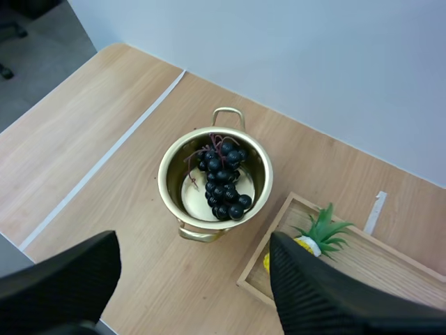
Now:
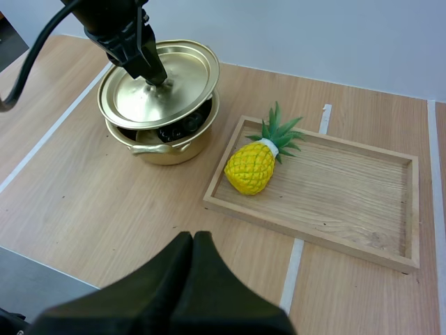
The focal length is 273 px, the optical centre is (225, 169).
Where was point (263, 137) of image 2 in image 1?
[308, 235]
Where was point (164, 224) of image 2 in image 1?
[196, 292]
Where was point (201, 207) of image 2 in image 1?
[233, 283]
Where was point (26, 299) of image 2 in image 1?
hidden
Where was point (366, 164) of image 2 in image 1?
[408, 278]
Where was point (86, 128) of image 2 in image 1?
[137, 163]
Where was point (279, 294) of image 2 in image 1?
out of view
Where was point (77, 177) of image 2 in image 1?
[122, 218]
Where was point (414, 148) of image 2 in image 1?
out of view
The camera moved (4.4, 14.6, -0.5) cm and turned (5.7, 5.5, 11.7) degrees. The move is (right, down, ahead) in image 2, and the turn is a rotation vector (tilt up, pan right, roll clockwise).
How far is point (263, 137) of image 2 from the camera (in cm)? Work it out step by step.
Same point in image 1: (308, 235)
Lens distortion: small
Without the rotation = (308, 235) rotated by (-5.7, -5.5, -11.7) degrees = (296, 246)
Parallax in y = 246 - 137 = 109 px
Pixels from centre = 246 - 169 = 77 px
Depth = (focal length · move down - pixels from centre · move ahead) / parallax = (273 · 14.6 - 77 · (-0.5)) / 109 = (3985.8 - (-38.5)) / 109 = 4024.3 / 109 = 36.9 cm
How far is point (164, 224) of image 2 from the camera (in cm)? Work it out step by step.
Same point in image 1: (196, 292)
Lens distortion: small
Without the rotation = (196, 292) rotated by (-5.7, -5.5, -11.7) degrees = (197, 334)
Parallax in y = 334 - 224 = 110 px
Pixels from centre = 334 - 169 = 165 px
Depth = (focal length · move down - pixels from centre · move ahead) / parallax = (273 · 14.6 - 165 · (-0.5)) / 110 = (3985.8 - (-82.5)) / 110 = 4068.3 / 110 = 37.0 cm
